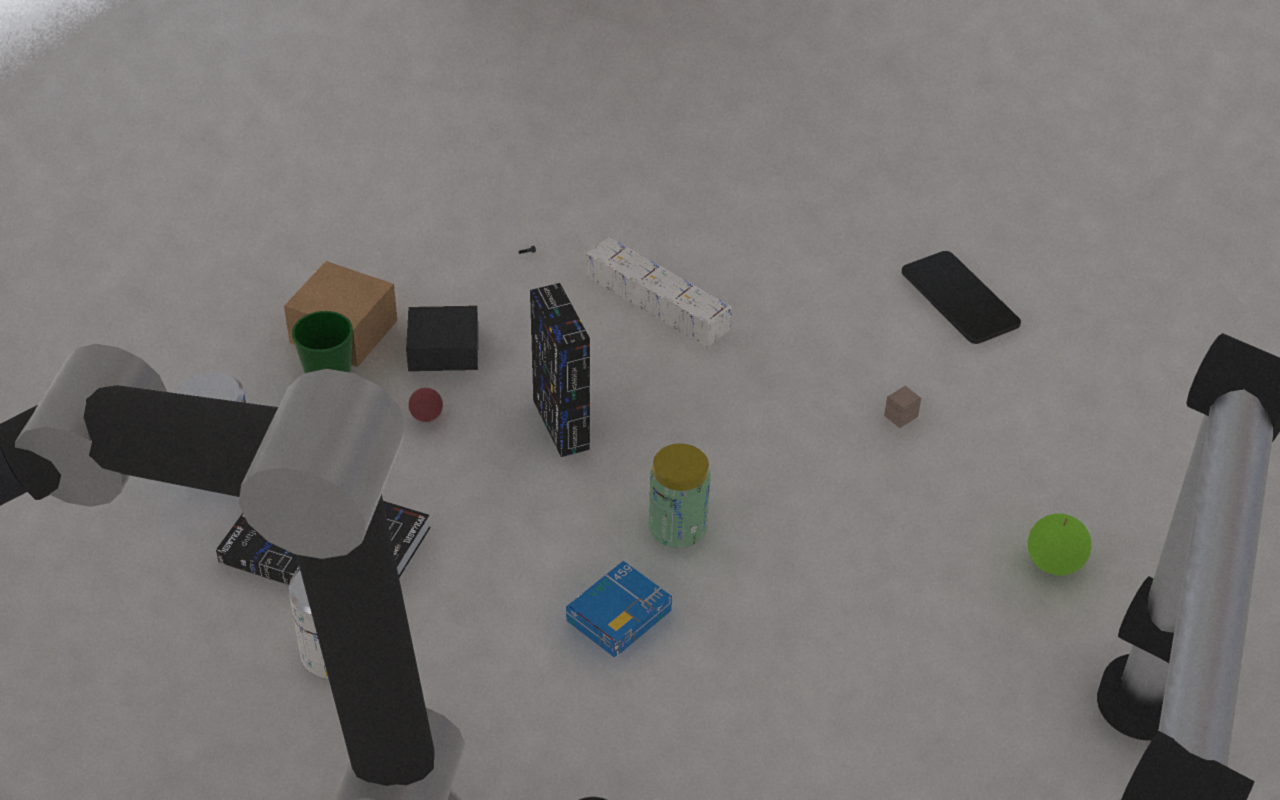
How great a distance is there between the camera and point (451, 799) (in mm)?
1724

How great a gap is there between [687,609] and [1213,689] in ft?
2.292

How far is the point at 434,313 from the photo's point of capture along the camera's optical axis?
2.207 metres

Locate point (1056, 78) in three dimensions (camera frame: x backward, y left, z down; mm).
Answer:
(-2649, -600, -463)

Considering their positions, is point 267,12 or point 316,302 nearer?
point 316,302

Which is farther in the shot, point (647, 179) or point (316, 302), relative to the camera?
point (647, 179)

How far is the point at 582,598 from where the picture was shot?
191.2 centimetres

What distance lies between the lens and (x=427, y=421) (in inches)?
83.29

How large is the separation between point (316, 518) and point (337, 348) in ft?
2.602

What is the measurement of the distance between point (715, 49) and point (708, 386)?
27.91 inches

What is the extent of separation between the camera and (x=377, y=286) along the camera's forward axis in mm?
2204

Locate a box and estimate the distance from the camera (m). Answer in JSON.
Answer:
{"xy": [560, 369], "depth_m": 1.994}

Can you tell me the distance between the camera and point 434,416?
211.0 centimetres

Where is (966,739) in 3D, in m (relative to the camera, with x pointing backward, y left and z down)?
(-1.826, -0.324, 0.337)

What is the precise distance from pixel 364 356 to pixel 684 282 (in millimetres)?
398

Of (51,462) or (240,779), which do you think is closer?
(51,462)

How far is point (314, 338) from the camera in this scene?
7.065 feet

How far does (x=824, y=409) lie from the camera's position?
7.070 feet
